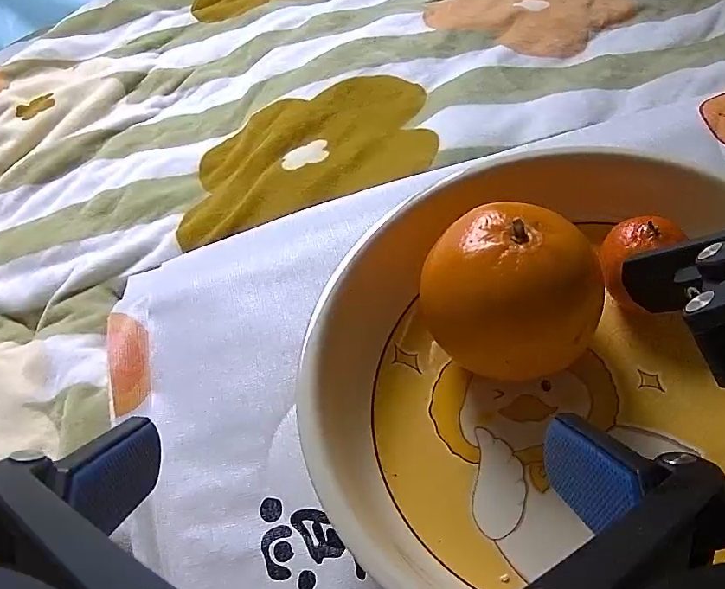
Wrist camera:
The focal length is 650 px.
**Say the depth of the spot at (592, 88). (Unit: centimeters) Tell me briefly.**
Looks like 64.6cm.

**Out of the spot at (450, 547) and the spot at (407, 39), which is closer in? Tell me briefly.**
The spot at (450, 547).

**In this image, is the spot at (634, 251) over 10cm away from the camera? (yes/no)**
yes

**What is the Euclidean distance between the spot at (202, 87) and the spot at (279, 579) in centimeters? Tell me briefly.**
Just about 73.2cm.

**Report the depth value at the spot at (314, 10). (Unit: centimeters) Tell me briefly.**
Approximately 87.2cm.

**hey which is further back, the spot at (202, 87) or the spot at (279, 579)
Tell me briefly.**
Probably the spot at (202, 87).

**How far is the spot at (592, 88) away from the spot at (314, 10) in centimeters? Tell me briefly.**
About 43.4cm.

